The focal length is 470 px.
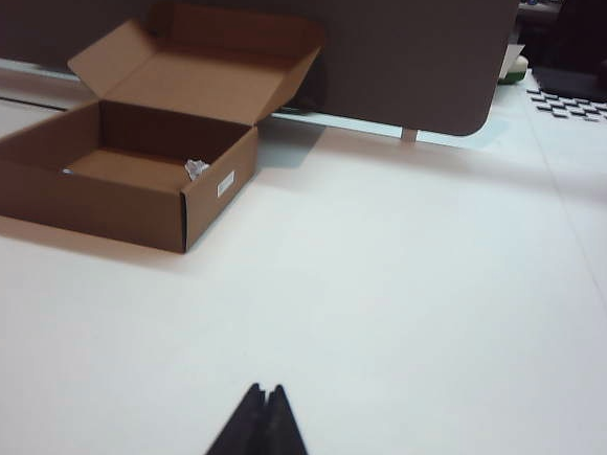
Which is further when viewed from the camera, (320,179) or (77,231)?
(320,179)

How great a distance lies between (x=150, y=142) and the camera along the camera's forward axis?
58.8 centimetres

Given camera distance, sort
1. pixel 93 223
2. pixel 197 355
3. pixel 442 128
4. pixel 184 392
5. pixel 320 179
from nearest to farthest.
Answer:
1. pixel 184 392
2. pixel 197 355
3. pixel 93 223
4. pixel 320 179
5. pixel 442 128

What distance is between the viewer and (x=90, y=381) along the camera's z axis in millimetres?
301

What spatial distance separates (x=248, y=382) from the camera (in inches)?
12.21

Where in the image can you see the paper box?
(119, 180)

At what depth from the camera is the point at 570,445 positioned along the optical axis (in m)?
0.289

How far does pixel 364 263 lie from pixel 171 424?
22.0 cm

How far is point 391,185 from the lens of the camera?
58.1 centimetres

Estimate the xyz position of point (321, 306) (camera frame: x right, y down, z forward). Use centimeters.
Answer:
(1.5, 6.3, 37.9)

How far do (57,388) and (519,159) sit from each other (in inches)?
25.35

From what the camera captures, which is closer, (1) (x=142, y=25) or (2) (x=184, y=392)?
(2) (x=184, y=392)

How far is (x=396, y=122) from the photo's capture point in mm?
711

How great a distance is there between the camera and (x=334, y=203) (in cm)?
52.9

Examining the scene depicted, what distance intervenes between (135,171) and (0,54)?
0.518 meters

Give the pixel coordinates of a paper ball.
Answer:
(195,169)

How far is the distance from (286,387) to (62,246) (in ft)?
0.794

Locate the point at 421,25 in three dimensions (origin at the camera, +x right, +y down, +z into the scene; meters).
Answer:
(0.158, -0.271, 0.634)

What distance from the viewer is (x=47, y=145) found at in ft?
1.683
